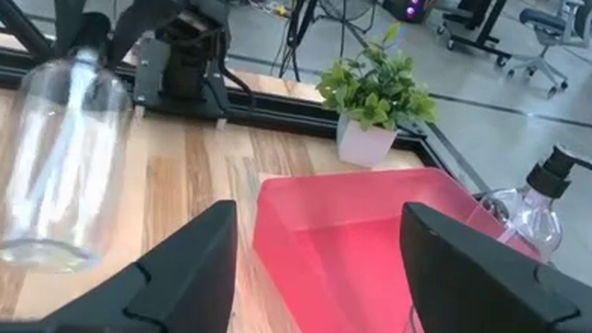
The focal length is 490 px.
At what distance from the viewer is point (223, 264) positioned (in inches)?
3.53

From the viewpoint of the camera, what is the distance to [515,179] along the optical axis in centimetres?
293.6

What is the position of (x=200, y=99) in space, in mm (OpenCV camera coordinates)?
(-132, -93, 670)

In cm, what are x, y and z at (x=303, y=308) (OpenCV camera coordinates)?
(0.6, 12.0, 43.1)

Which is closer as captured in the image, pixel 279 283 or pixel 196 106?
pixel 279 283

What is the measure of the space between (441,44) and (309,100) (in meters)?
4.540

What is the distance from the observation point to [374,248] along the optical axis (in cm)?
56.3

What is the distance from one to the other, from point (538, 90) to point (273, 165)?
455.4cm

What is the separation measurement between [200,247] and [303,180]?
1.391ft

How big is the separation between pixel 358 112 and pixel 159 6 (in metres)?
0.313

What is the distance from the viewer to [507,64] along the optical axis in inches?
193.71

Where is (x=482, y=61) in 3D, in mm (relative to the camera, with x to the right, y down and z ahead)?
(1803, -1027, 4824)

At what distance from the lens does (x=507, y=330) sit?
70 mm

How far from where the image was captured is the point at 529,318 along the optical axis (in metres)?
0.065

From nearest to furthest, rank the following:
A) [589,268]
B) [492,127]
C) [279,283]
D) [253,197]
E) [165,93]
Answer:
[279,283], [253,197], [165,93], [589,268], [492,127]

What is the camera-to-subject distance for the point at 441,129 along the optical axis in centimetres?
320.8

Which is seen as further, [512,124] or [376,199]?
[512,124]

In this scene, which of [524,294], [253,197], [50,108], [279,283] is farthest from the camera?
[253,197]

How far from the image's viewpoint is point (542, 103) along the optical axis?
4.253 metres

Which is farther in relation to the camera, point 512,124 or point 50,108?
point 512,124

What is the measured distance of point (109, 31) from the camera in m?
0.375

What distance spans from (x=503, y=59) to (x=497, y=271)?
5439mm
